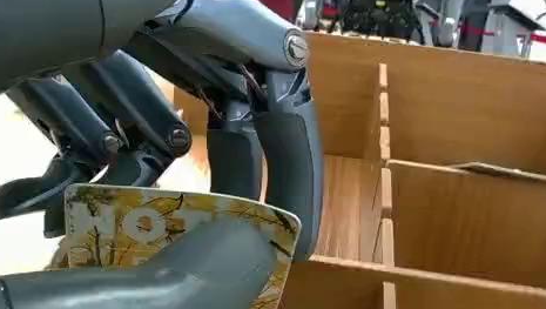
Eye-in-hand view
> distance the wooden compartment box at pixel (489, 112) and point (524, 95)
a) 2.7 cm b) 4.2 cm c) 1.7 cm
c) 1.7 cm
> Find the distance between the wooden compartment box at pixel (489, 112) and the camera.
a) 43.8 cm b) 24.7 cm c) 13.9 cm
b) 24.7 cm
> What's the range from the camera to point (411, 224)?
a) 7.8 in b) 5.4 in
a) 7.8 in
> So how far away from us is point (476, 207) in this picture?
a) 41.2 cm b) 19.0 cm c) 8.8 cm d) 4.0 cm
b) 19.0 cm
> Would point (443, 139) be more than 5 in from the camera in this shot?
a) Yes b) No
a) Yes
